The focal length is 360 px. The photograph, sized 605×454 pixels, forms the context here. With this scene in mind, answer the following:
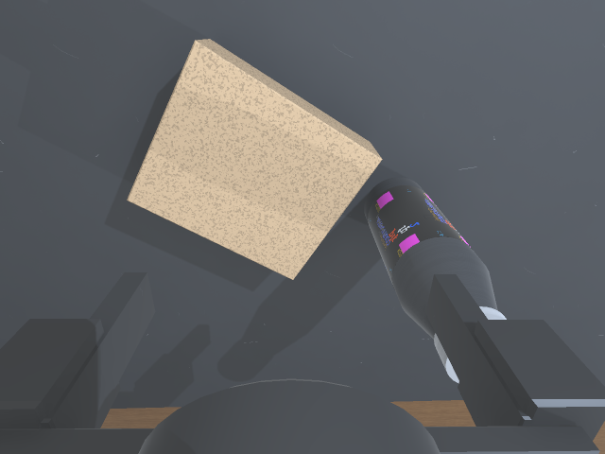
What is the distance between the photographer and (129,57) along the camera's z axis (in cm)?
20.8

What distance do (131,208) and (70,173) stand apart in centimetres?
4.3

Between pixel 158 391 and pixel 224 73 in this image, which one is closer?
pixel 224 73

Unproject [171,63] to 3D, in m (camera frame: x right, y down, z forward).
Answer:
(-0.076, -0.095, 0.210)

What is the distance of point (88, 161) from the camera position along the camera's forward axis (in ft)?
0.775

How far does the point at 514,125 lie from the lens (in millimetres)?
232

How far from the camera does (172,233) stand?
263 mm

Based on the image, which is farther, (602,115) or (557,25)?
(602,115)

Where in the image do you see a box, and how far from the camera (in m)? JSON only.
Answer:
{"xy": [250, 163], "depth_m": 0.201}

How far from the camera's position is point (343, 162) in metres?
0.202

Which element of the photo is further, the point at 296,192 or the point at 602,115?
the point at 602,115

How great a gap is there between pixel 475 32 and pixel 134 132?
8.39 inches

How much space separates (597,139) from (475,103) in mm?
91

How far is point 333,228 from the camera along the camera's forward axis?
26.5 centimetres

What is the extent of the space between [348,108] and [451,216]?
110mm

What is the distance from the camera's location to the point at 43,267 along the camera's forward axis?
0.274 meters

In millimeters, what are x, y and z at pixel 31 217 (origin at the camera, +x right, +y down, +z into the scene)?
(-191, -7, 254)

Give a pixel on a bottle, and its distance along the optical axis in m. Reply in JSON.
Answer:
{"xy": [423, 253], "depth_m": 0.169}

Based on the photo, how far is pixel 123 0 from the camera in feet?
0.639
